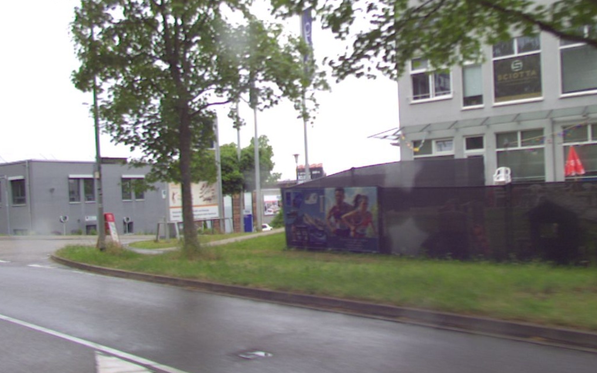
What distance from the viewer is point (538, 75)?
73.2 feet

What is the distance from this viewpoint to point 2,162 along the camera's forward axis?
4844 cm

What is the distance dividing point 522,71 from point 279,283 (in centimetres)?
1707

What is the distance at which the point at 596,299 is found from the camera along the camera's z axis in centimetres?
671

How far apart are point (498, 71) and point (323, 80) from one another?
12.6m

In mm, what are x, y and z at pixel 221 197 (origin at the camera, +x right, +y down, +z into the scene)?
(-3199, 452, 24478)

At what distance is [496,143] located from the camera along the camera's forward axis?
76.2 ft

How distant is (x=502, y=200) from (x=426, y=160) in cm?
1014

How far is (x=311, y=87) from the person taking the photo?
13.9m

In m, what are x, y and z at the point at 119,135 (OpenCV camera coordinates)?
(-4.07, -1.13, 13.47)

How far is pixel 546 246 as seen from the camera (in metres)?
12.3

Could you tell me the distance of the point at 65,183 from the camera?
147 ft

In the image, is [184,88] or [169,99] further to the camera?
[169,99]

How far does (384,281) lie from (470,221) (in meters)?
5.75

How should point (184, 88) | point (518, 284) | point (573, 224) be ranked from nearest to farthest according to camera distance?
point (518, 284) < point (573, 224) < point (184, 88)

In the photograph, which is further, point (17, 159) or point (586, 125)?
point (17, 159)

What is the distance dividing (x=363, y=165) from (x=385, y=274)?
11.4 metres

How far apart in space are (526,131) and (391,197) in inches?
406

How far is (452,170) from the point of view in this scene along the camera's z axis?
23.1 meters

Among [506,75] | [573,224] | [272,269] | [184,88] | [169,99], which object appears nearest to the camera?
[272,269]

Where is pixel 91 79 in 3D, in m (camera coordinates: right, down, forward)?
(-5.54, -2.80, 15.98)

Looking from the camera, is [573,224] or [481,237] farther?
[481,237]

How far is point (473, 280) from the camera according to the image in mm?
8081
